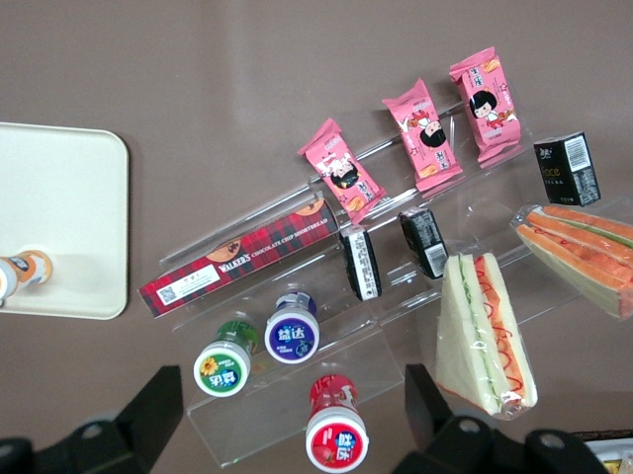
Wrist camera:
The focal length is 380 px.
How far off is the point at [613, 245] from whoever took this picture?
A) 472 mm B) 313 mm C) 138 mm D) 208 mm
B
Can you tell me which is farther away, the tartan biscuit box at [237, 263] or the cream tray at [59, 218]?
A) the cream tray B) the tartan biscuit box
A
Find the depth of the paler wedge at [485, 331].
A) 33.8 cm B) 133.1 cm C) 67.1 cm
A
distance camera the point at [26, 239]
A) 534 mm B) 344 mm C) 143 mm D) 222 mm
A
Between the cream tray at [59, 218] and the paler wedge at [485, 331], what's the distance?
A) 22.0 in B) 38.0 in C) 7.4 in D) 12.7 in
A
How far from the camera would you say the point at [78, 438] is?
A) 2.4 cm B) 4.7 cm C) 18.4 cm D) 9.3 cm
D
